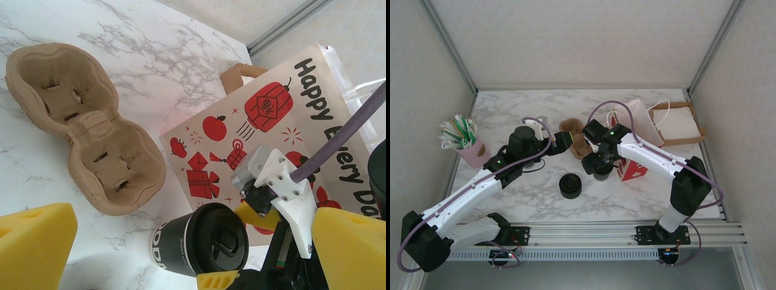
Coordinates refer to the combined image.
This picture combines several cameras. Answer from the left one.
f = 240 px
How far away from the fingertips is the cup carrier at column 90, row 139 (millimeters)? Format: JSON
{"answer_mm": 210}

